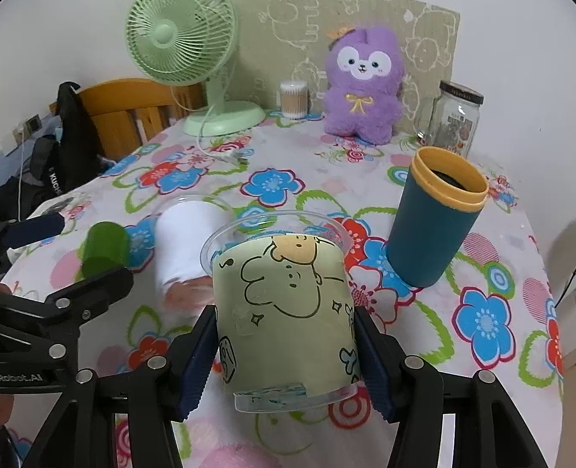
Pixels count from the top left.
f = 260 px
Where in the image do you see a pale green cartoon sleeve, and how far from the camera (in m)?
(282,316), 0.084 m
